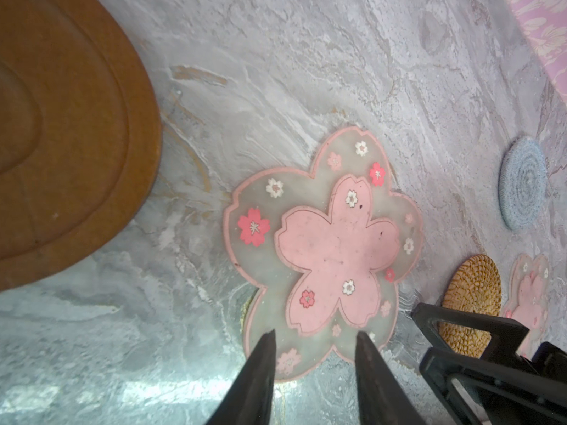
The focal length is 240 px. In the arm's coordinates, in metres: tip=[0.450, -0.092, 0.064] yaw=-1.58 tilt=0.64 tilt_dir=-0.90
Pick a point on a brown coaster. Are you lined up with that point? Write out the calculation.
Brown coaster: at (69, 118)
Going straight down, the gripper lands at: (270, 297)
Offset right in the image ≈ -0.076 m
Offset up in the image ≈ 0.082 m
Image right, in the arm's axes = (cos(yaw), sin(yaw)) = (cos(-1.58), sin(-1.58)) = (-0.009, -1.000)
Image up, in the arm's axes = (-sin(yaw), cos(yaw)) = (1.000, -0.009)
Move = offset right × image right + offset up × image up = -0.076 × (-0.009, -1.000) + 0.082 × (1.000, -0.009) = (0.083, 0.075) m
Target = tip + move = (0.450, -0.092) + (0.083, 0.075) = (0.533, -0.017) m
Distance to move = √(0.083² + 0.075²) = 0.112 m
Lined up (within 0.02 m)? 0.112 ≥ 0.02, so no
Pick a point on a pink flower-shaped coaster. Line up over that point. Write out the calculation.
Pink flower-shaped coaster: at (324, 235)
Going straight down, the gripper lands at: (270, 297)
Offset right in the image ≈ 0.036 m
Offset up in the image ≈ 0.031 m
Image right, in the arm's axes = (cos(yaw), sin(yaw)) = (cos(-1.58), sin(-1.58)) = (-0.009, -1.000)
Image up, in the arm's axes = (-sin(yaw), cos(yaw)) = (1.000, -0.009)
Move = offset right × image right + offset up × image up = 0.036 × (-0.009, -1.000) + 0.031 × (1.000, -0.009) = (0.031, -0.036) m
Target = tip + move = (0.450, -0.092) + (0.031, -0.036) = (0.481, -0.128) m
Distance to move = √(0.031² + (-0.036)²) = 0.048 m
Lined up before moving (within 0.02 m)? 0.048 ≥ 0.02, so no
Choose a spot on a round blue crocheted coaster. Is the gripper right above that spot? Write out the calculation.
Round blue crocheted coaster: at (522, 180)
Going straight down, the gripper lands at: (270, 297)
Offset right in the image ≈ 0.302 m
Offset up in the image ≈ 0.067 m
Image right, in the arm's axes = (cos(yaw), sin(yaw)) = (cos(-1.58), sin(-1.58)) = (-0.009, -1.000)
Image up, in the arm's axes = (-sin(yaw), cos(yaw)) = (1.000, -0.009)
Move = offset right × image right + offset up × image up = 0.302 × (-0.009, -1.000) + 0.067 × (1.000, -0.009) = (0.064, -0.303) m
Target = tip + move = (0.450, -0.092) + (0.064, -0.303) = (0.514, -0.395) m
Distance to move = √(0.064² + (-0.303)²) = 0.310 m
Lined up (within 0.02 m)? 0.310 ≥ 0.02, so no
